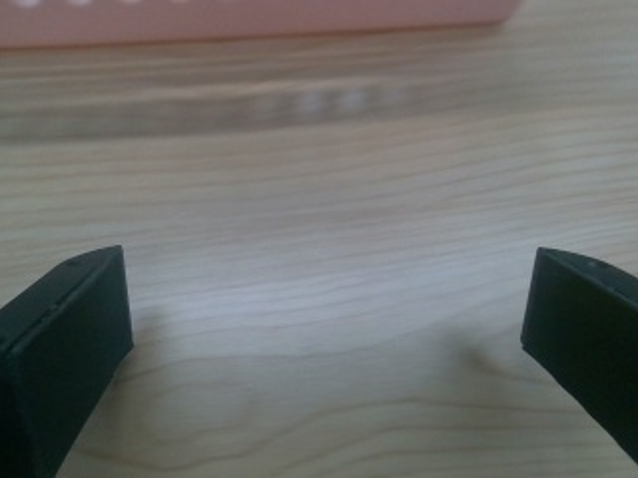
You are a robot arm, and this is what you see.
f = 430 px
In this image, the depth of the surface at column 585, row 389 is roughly 7.9 cm.
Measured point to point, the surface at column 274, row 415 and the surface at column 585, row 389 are 6.1 cm apart.
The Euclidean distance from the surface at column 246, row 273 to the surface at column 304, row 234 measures 1.9 cm.
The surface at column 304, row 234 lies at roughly 11.8 cm from the camera.
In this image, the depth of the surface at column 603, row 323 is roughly 7.5 cm.
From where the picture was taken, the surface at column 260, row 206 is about 12.1 cm away.
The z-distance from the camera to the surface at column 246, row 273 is 11.1 cm.
